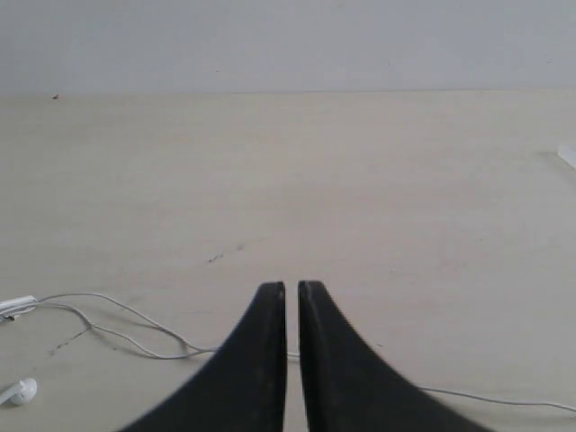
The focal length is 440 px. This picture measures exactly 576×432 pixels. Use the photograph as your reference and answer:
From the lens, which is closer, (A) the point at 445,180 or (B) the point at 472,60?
(A) the point at 445,180

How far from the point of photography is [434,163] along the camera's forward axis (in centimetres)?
52.0

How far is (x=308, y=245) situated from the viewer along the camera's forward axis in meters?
0.40

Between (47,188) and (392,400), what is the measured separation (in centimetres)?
47.7

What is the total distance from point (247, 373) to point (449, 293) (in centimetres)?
31.7

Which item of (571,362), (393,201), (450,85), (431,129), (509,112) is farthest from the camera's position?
(450,85)

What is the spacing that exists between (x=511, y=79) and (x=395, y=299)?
51.5cm

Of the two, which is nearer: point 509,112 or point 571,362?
point 571,362

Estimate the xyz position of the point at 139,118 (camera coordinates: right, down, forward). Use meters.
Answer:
(-0.197, -0.104, 0.601)

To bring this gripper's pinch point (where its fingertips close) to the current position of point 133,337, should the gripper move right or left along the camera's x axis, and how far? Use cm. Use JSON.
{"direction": "left", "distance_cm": 11.0}

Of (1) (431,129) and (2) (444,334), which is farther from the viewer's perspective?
(1) (431,129)

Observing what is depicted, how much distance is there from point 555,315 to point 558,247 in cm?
8.9

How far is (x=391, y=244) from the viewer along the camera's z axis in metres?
0.40

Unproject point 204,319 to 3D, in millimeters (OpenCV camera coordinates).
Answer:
(-61, 92, 330)

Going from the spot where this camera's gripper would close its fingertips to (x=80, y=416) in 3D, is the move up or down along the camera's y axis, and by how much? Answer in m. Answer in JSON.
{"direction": "down", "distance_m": 0.101}

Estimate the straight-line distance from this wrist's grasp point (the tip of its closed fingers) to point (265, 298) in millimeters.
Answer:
18

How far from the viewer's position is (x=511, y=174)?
503 mm

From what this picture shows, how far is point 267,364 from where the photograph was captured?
7.7cm

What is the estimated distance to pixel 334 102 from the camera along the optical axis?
658 millimetres

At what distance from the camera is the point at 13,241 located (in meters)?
0.40

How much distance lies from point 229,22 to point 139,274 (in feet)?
1.29

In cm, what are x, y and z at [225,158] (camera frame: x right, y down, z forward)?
(-7.1, -4.3, 52.0)

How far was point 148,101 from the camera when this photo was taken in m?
0.65

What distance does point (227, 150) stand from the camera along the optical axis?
1.750ft

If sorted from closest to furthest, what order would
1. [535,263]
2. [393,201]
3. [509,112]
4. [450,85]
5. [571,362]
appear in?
1. [571,362]
2. [535,263]
3. [393,201]
4. [509,112]
5. [450,85]

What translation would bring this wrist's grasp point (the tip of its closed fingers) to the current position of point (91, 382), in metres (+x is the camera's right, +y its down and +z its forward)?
(-0.127, 0.088, 0.169)

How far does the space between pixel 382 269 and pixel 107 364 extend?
0.726 feet
